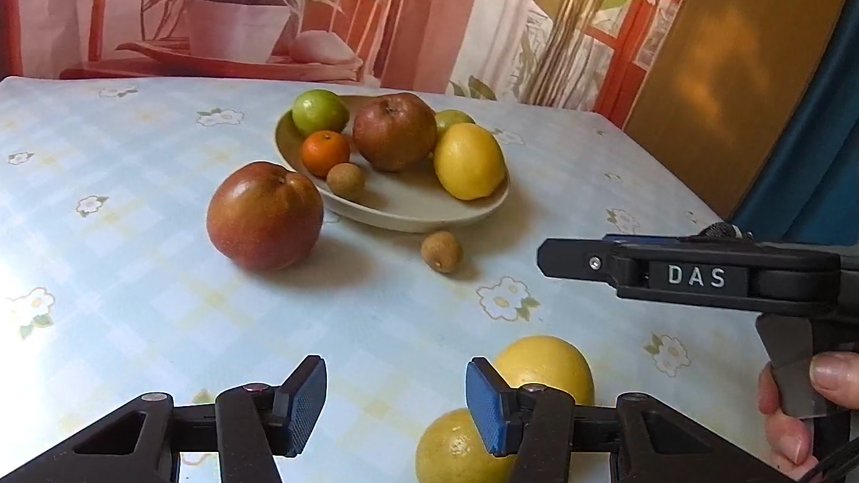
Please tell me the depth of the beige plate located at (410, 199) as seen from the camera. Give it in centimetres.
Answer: 35.6cm
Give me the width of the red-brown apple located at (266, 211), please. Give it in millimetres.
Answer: 65mm
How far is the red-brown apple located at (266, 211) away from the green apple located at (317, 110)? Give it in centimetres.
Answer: 15.3cm
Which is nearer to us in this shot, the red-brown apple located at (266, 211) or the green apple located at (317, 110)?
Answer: the red-brown apple
